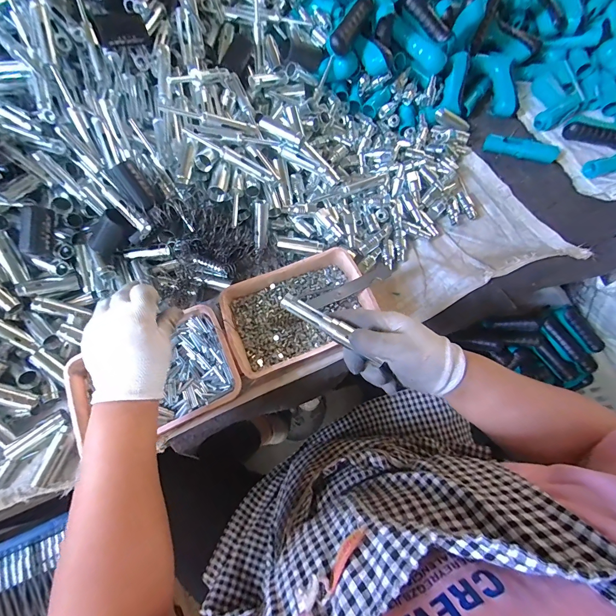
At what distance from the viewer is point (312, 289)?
1.627 ft

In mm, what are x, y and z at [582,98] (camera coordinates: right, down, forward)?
(559, -426, 664)

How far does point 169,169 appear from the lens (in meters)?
0.470

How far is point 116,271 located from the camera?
47.1 centimetres

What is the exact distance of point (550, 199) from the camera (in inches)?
22.44

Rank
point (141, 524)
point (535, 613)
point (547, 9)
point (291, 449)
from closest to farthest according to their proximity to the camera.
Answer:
1. point (535, 613)
2. point (141, 524)
3. point (547, 9)
4. point (291, 449)

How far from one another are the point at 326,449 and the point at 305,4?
2.560ft

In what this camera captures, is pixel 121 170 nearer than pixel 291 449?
Yes

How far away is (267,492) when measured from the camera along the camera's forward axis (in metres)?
0.529

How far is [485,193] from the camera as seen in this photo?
0.585 metres

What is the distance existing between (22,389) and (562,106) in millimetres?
1012

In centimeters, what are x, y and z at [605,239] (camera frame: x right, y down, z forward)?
(47.3, -10.9, 51.8)

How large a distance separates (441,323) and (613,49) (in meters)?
0.744

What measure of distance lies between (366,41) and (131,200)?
498 mm

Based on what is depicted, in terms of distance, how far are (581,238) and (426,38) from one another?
45.6 centimetres

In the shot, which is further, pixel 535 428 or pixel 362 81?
pixel 362 81

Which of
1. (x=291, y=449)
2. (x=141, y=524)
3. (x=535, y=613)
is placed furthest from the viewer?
(x=291, y=449)

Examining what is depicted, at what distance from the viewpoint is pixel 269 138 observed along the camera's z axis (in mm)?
505

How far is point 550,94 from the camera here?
664mm

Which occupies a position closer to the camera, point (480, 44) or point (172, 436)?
point (172, 436)

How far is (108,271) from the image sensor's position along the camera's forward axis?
18.26 inches

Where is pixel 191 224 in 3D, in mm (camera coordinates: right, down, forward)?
(-170, -123, 479)

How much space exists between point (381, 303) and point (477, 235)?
20.9 cm
